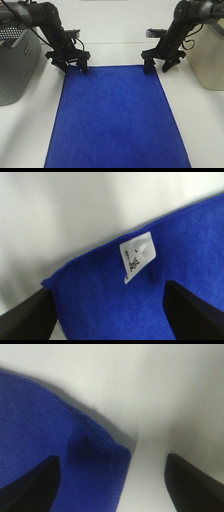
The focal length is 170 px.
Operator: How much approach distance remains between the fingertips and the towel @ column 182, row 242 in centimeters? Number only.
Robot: 2.9
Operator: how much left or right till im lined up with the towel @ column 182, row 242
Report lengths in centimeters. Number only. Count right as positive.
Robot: 5.7
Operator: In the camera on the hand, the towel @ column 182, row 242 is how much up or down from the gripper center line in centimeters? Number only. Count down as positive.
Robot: -2.8
